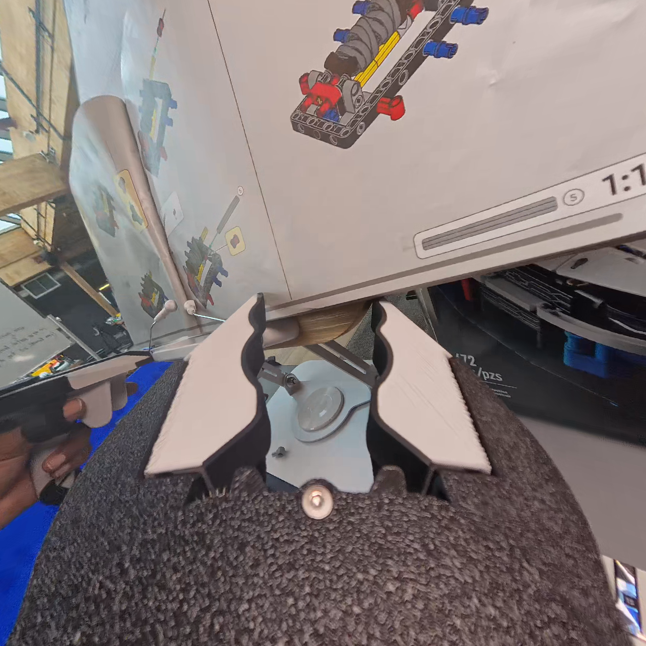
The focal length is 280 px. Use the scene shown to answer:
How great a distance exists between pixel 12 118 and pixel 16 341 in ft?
15.73

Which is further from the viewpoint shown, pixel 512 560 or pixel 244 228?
pixel 244 228

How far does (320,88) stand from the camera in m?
0.12

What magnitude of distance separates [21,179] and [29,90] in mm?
1246

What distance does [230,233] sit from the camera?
16.6 centimetres

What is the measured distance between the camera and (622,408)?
0.494 ft

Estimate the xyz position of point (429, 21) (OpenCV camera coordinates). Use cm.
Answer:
(3.5, -10.0, 9.2)

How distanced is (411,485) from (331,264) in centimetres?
9.5

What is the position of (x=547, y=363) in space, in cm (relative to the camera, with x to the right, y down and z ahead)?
(13.0, 2.3, 16.1)

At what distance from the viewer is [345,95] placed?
0.367 ft

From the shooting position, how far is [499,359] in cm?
18.4

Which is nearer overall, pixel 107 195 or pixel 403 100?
pixel 403 100

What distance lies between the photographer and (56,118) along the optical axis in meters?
3.62

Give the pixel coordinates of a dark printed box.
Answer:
(526, 351)

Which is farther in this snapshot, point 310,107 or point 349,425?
point 349,425

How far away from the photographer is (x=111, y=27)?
18.8 cm

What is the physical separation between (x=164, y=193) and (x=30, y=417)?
0.739 feet

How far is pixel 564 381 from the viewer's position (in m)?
0.16
